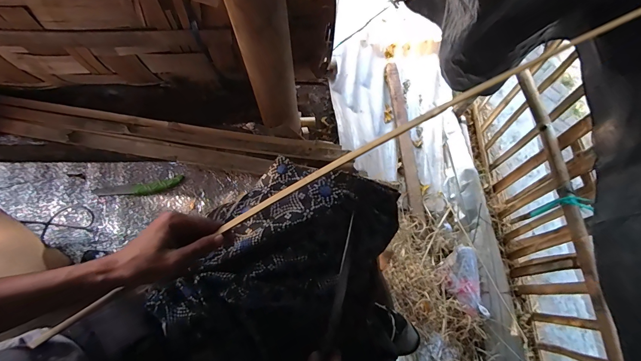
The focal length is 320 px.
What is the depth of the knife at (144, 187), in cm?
66.8
